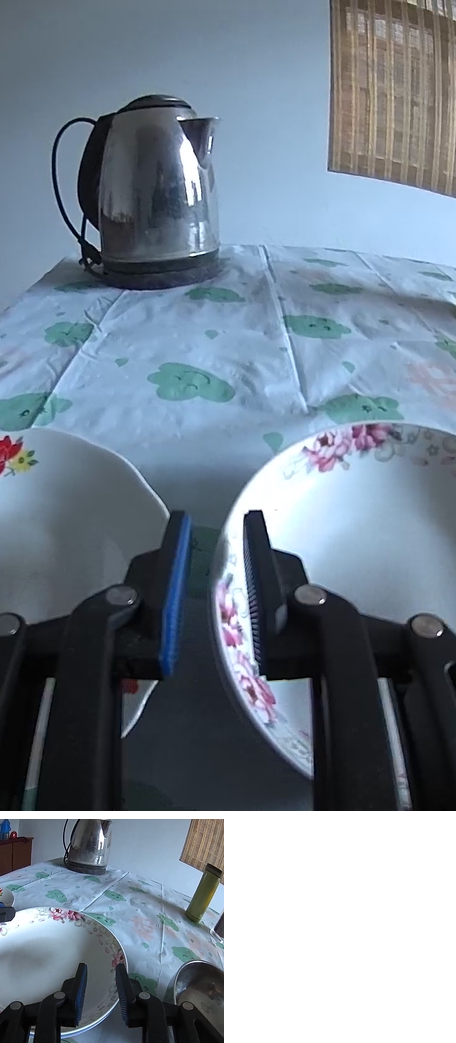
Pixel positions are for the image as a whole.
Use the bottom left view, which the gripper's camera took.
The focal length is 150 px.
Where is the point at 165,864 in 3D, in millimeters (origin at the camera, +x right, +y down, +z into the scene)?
(639, -765, 1496)

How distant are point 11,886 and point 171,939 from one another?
404 millimetres

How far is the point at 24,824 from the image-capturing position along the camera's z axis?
1.59 meters

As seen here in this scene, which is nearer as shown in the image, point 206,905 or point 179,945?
point 179,945

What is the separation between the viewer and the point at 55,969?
0.16 metres

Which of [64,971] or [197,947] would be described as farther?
[197,947]

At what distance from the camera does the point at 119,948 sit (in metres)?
0.17

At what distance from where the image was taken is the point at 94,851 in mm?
455

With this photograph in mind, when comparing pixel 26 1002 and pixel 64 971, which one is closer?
pixel 26 1002

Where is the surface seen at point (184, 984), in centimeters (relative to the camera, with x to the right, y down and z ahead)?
(8.7, 6.3, 15.1)

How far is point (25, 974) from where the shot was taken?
138 mm

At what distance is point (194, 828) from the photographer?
1.16 meters

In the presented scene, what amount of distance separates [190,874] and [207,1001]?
5.651ft

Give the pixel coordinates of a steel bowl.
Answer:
(210, 999)

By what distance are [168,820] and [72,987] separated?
5.967 ft

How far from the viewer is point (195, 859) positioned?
1.36 metres

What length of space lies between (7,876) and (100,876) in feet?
1.03

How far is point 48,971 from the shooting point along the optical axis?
15.3cm
